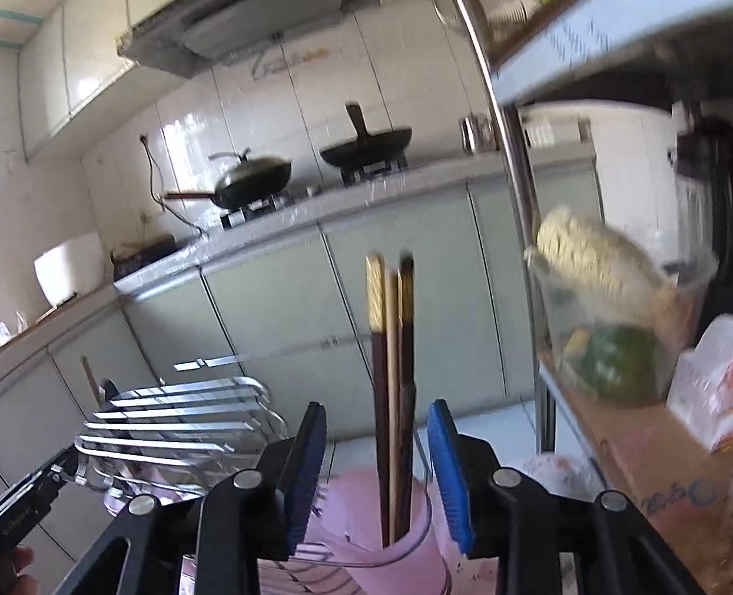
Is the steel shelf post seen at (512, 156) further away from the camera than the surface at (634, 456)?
Yes.

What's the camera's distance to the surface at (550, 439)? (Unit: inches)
21.5 in.

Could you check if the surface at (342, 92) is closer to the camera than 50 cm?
No.

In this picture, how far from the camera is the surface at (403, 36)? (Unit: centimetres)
120.1 cm.

